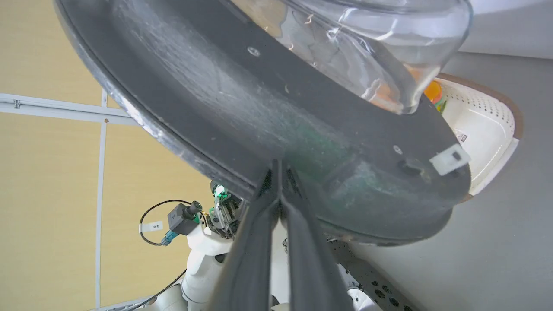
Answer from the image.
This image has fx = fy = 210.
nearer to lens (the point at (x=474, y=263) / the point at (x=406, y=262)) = point at (x=474, y=263)
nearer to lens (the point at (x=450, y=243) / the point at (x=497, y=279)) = point at (x=497, y=279)
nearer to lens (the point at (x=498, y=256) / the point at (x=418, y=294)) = point at (x=498, y=256)
